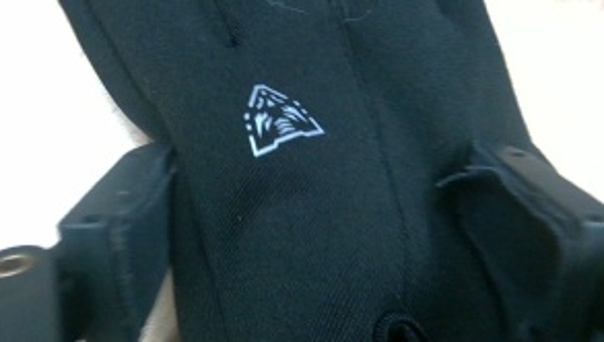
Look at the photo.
From the viewpoint of this shot, is the spot at [137, 229] under 1 inch away? Answer yes or no. -> no
Who's closer to the camera, the spot at [256, 124] or the spot at [473, 25]? -> the spot at [256, 124]
How much more remote from the camera is the spot at [407, 91] than the spot at [240, 312], in inches? -> 1.0 inches
What's the depth of the spot at [320, 56] in this frame, in inches? -> 4.3 inches
What depth would a depth sensor at the camera report for the spot at [172, 326], in inches? -> 3.4 inches
Please estimate how far the spot at [473, 25] lies from the spot at [137, 229]. Measure in inches. -> 4.2 inches
Estimate the true distance between the spot at [172, 326] and the spot at [256, 124]. Measure in inches. -> 1.8 inches
